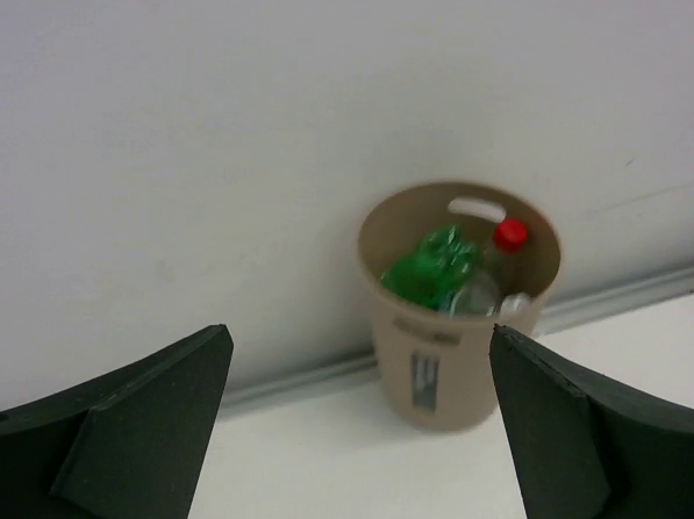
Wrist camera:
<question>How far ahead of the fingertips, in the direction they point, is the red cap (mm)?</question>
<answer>244 mm</answer>
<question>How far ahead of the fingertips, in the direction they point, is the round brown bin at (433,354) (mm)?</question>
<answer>132 mm</answer>
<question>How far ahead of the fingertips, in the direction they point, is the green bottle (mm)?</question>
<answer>200 mm</answer>
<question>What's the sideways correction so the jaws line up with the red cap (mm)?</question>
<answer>right 142 mm</answer>
